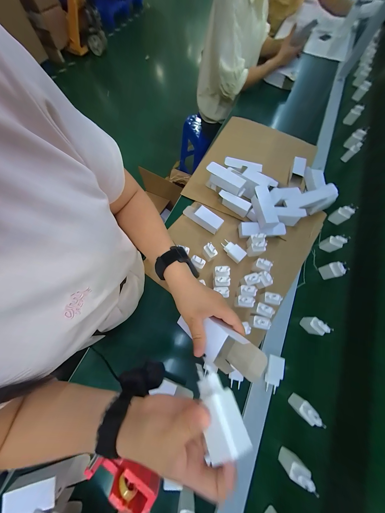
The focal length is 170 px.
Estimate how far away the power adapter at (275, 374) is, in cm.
40.2
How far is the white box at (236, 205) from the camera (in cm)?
55.1
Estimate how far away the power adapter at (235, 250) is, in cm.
50.5
